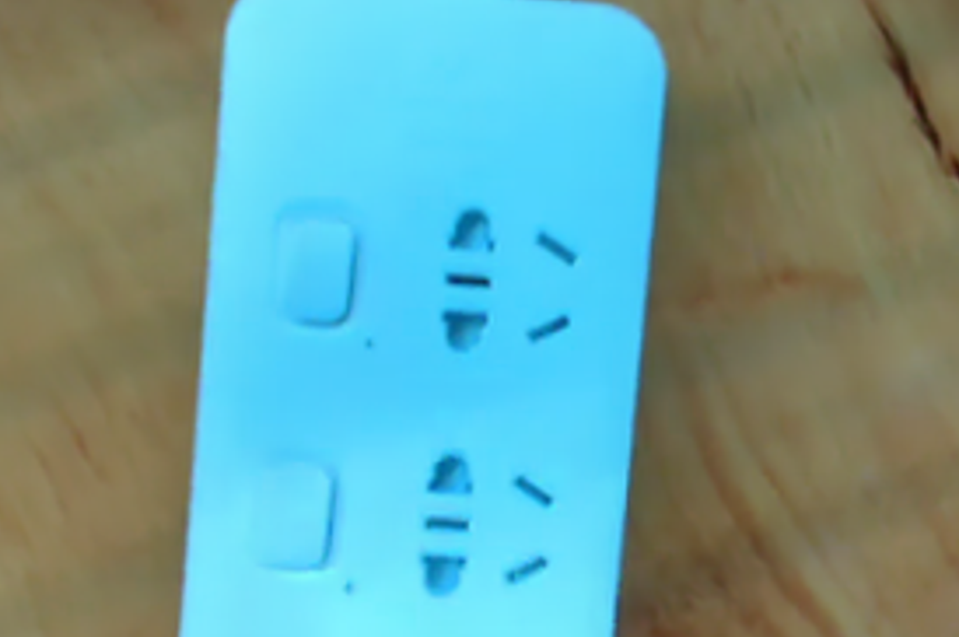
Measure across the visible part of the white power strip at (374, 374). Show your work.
Real span ≈ 7.3 cm
Edges: (204, 361), (633, 394)
Apparent span = √((633 − 204)² + (394 − 361)²) = 430 px
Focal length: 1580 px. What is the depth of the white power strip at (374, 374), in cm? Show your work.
Distance = focal length × real span / apparent span = 1580 × 7.3 / 430 = 26.8 cm
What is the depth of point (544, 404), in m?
0.27
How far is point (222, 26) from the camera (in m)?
0.29
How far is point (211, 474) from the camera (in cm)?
26.8
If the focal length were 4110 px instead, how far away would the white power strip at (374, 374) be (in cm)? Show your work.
Distance = focal length × real span / apparent span = 4110 × 7.3 / 430 = 69.8 cm
